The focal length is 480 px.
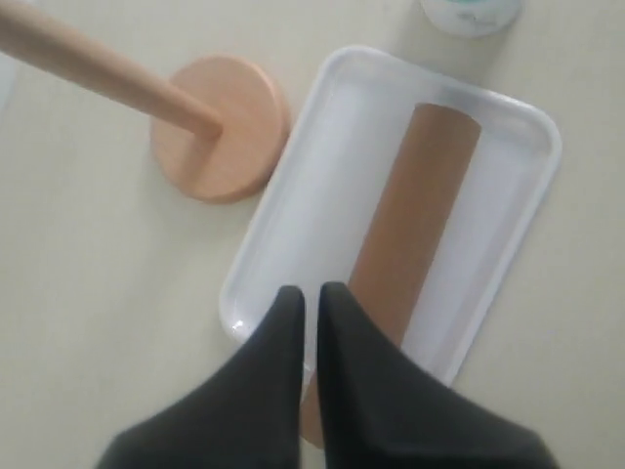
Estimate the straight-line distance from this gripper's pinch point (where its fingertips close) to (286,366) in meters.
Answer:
0.043

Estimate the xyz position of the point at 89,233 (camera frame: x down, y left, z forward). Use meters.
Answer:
(0.020, 0.217, 0.475)

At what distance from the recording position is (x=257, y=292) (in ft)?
1.347

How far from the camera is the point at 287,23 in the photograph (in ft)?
1.363

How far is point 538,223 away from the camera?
1.134 ft

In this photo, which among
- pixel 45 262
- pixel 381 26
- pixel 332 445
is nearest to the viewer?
pixel 332 445

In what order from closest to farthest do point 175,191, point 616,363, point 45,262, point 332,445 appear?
point 332,445 < point 616,363 < point 175,191 < point 45,262

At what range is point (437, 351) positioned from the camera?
0.363m

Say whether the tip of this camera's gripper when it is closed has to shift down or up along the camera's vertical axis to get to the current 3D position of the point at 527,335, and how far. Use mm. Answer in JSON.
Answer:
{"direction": "down", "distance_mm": 55}

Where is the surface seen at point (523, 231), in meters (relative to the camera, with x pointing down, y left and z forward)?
(0.013, -0.153, 0.348)

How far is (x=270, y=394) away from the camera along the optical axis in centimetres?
6.8

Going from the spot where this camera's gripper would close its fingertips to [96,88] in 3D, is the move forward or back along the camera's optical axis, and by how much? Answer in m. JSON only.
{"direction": "forward", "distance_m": 0.169}

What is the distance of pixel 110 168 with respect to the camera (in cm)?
47.2

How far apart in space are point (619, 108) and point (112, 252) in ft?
1.433

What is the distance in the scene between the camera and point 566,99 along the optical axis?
0.343 metres

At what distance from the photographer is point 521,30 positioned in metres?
0.355

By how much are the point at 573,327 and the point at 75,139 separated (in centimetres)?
47.0

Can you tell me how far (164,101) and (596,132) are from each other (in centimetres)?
30.0

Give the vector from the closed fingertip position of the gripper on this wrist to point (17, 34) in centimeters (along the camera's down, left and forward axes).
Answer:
(-11.6, 14.0, 11.0)

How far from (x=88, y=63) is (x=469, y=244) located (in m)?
0.280

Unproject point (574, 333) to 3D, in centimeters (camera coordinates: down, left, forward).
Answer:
(8.3, -18.1, 33.3)

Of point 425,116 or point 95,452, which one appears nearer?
point 425,116

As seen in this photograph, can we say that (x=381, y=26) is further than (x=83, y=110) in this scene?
No

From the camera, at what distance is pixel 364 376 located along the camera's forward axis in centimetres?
7.4

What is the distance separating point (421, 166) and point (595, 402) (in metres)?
0.196

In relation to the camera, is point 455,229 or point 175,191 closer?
point 455,229

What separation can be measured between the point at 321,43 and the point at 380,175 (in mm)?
123
